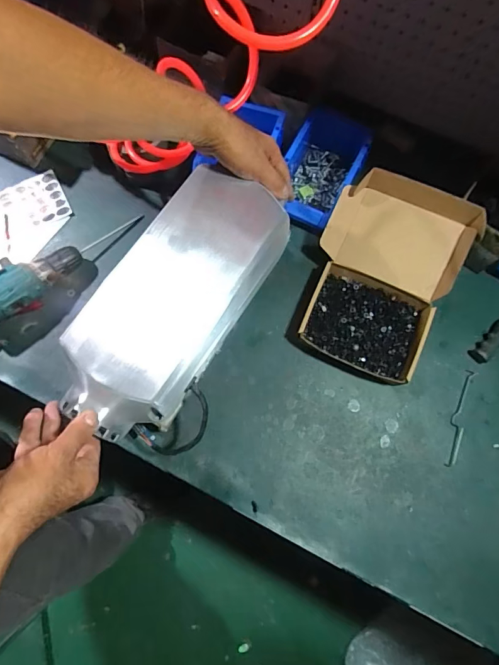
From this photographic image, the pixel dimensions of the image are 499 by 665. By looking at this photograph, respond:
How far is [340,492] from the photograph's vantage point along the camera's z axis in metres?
0.571

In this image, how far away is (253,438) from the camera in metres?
0.585

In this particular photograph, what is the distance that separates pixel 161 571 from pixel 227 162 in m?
1.175

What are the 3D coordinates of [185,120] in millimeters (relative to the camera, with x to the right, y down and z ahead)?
(-64, -215, 396)

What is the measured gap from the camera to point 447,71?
0.638 m

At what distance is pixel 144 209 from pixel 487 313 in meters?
0.609

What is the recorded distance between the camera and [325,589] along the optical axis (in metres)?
1.127

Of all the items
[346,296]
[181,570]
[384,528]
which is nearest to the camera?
[384,528]

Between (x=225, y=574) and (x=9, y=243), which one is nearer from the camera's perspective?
(x=9, y=243)

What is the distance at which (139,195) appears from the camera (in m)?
0.698

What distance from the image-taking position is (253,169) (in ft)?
1.517

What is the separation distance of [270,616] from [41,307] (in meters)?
1.084

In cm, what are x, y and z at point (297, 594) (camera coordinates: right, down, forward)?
(14.0, 76.9, 115.4)

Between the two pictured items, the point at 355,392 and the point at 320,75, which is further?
the point at 320,75

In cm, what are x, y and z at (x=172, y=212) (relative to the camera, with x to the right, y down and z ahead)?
(-9.1, -14.0, 46.0)

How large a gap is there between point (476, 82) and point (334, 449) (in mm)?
626

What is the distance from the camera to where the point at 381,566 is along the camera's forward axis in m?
0.547

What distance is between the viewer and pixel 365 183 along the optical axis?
0.609 m

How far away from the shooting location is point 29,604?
21.95 inches

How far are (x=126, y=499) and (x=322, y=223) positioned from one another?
90.2 cm

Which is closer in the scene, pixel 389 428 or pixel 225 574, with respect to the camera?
pixel 389 428

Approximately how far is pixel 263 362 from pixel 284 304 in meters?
0.102

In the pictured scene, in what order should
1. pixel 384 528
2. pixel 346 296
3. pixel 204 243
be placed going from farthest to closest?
1. pixel 346 296
2. pixel 384 528
3. pixel 204 243
